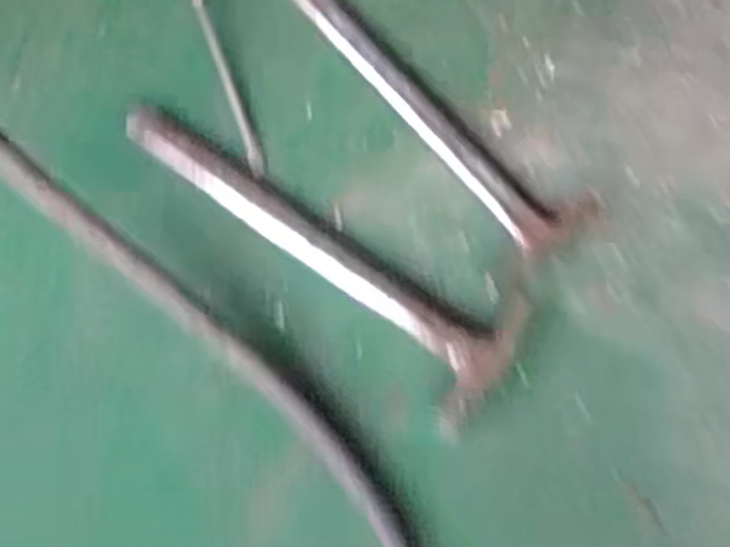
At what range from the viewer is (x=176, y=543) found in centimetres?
57.2

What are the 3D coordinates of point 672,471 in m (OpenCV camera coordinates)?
(0.198, 0.128, 0.593)

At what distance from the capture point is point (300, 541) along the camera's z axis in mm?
569

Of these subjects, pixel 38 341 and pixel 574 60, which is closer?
pixel 38 341

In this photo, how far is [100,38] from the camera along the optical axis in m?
0.662

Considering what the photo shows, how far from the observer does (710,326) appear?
0.624m

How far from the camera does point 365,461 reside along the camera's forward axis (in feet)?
1.910

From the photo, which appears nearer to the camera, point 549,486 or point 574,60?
point 549,486

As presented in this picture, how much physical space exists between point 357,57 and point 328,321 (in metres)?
0.193

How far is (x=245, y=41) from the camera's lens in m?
0.655

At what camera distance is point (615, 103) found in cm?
66.7

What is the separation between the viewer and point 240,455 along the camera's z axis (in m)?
0.585

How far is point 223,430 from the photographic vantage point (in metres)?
0.591

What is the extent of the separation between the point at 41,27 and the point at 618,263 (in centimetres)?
44.8

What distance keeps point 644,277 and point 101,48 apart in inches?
16.46

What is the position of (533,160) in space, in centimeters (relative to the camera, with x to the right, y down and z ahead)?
(11.9, -8.1, 65.3)

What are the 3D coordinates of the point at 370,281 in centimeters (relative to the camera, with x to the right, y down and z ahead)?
(0.4, 0.5, 60.5)

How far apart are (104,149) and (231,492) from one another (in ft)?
0.826

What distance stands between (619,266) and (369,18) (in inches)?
10.04

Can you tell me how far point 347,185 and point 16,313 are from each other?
239 millimetres
